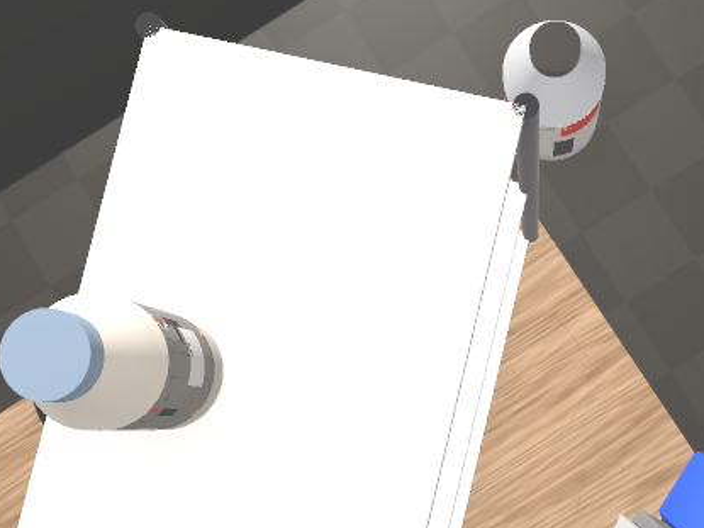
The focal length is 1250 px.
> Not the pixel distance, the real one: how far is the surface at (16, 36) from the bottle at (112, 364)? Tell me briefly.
roughly 0.726 m
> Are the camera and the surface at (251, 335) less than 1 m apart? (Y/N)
Y
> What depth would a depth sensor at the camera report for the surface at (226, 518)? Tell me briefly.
Roughly 0.525 m.
